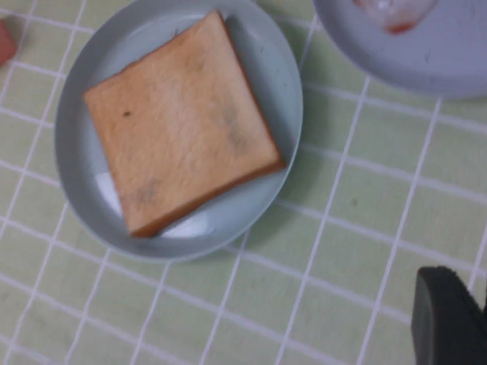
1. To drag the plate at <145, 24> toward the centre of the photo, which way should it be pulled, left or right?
right
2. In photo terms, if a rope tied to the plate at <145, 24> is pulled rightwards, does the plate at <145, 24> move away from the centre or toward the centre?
toward the centre
